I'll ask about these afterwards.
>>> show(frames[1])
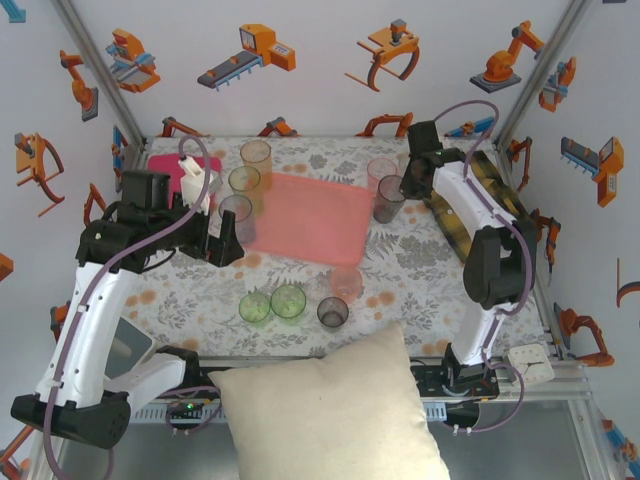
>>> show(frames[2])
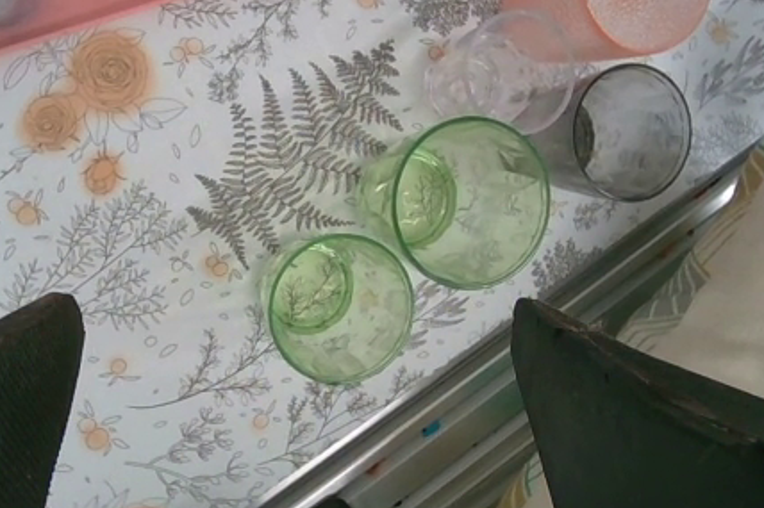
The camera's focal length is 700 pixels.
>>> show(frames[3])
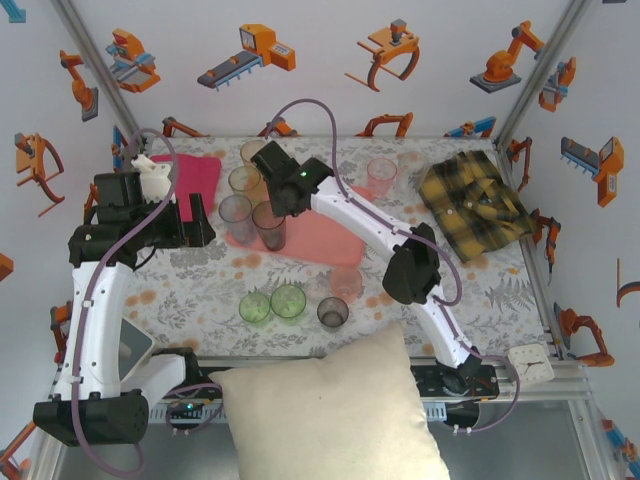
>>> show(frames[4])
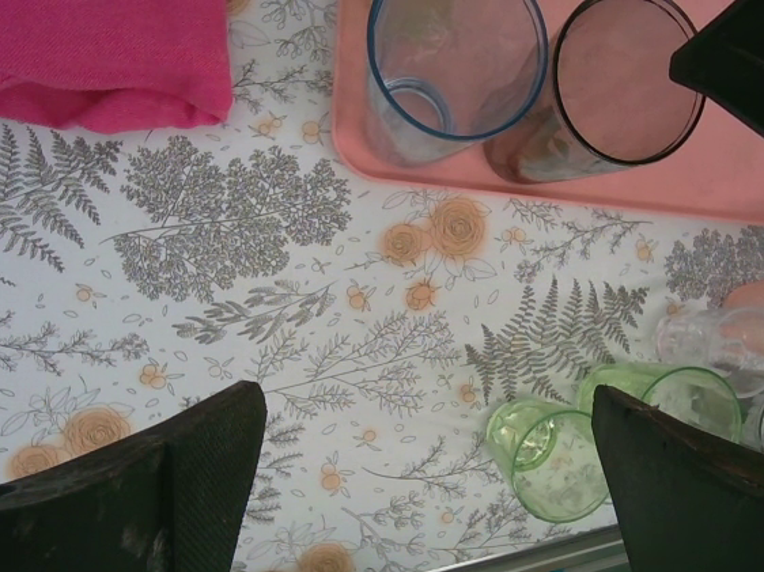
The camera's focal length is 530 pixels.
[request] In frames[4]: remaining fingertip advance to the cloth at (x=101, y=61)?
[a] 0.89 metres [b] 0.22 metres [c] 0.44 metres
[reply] [b]
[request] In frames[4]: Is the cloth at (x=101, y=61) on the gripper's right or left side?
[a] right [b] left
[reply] [b]
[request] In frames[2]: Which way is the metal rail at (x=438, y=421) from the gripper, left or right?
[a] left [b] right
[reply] [b]
